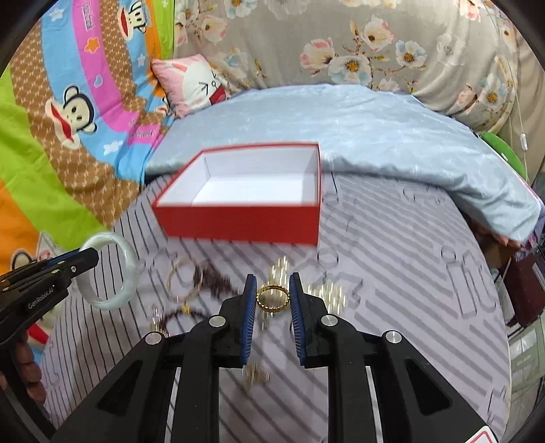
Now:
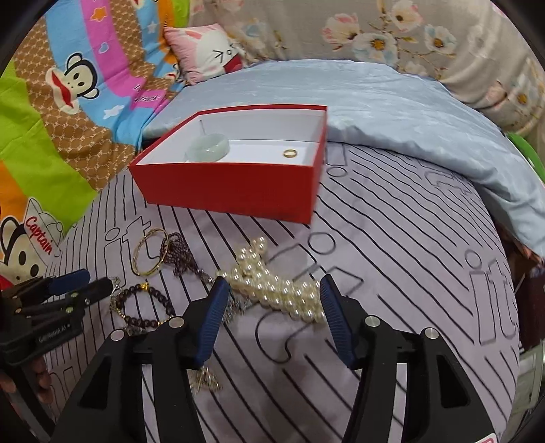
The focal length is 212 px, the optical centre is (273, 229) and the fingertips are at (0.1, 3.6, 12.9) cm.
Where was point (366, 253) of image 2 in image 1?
[363, 259]
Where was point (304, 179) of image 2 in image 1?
[311, 212]
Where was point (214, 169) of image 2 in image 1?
[232, 208]
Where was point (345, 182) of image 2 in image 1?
[339, 205]
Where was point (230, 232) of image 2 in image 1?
[253, 257]
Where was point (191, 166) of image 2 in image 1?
[211, 207]
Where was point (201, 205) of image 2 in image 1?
[222, 236]
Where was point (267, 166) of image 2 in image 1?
[278, 205]
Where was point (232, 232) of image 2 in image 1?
[255, 257]
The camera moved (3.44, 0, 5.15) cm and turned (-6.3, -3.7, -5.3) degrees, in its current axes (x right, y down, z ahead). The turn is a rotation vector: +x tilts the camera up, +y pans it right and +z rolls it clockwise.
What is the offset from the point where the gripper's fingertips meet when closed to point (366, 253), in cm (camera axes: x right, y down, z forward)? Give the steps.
Same point in image 1: (363, 259)
Lens distortion: too large to triangulate
Estimated depth ~ 17.7 cm
Right of the camera ~ 8.3 cm
Down from the camera ~ 2.2 cm
From the fingertips = (right, down, depth) - fingertips = (8.3, 2.2, 17.7) - (0.1, 3.6, 12.9) = (8.2, -1.4, 4.8) cm
Would closing now pinch that exact spot? no
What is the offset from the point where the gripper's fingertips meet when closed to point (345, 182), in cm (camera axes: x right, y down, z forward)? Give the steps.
Same point in image 1: (339, 205)
Lens distortion: too large to triangulate
Estimated depth ~ 24.3 cm
Right of the camera ~ 8.8 cm
Down from the camera ~ -5.7 cm
From the fingertips = (right, down, depth) - fingertips = (8.8, -5.7, 24.3) - (0.1, 3.6, 12.9) = (8.7, -9.3, 11.4) cm
Would closing now pinch that exact spot? no
